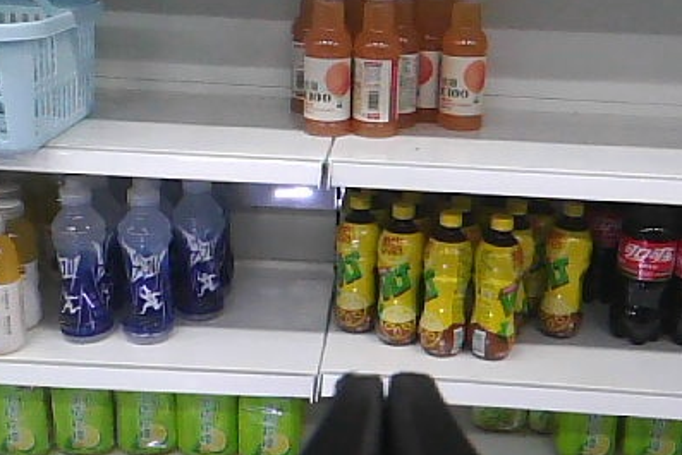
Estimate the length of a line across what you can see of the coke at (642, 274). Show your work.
Physical size ≈ 6.2 cm
Endpoints: (620, 271), (671, 278)
Size in the image = sqrt((671 - 620)^2 + (278 - 271)^2) = 51 px
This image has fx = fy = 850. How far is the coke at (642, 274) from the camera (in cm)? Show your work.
Depth = focal length * physical size / size in the image = 850 * 6.2 / 51 = 103.3 cm
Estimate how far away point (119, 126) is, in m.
1.134
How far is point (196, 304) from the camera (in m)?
1.257
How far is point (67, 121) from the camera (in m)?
1.085
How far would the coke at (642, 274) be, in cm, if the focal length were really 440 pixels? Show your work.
Depth = focal length * physical size / size in the image = 440 * 6.2 / 51 = 53.5 cm
